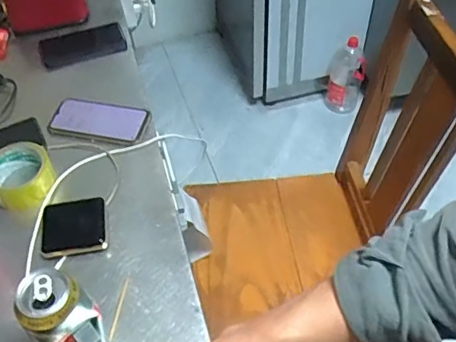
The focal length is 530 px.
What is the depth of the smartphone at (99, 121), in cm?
89.1
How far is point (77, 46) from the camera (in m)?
1.020
